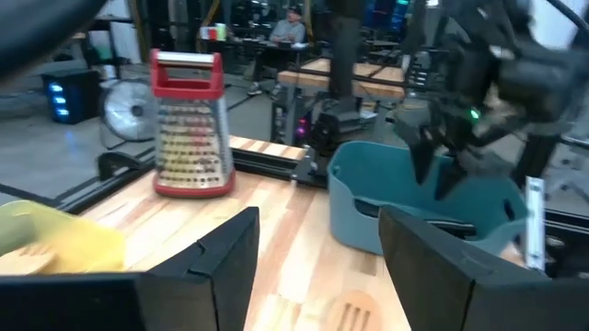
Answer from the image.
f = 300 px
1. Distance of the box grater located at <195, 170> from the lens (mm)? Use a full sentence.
Seen from the camera, the box grater located at <195, 170> lies at a depth of 549 mm.
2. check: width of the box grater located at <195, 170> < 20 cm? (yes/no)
Yes.
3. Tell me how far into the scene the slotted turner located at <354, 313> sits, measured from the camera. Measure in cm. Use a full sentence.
The slotted turner located at <354, 313> is at a depth of 37.2 cm.
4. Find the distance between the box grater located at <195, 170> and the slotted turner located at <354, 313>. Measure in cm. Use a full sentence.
The straight-line distance between the box grater located at <195, 170> and the slotted turner located at <354, 313> is 36.1 cm.
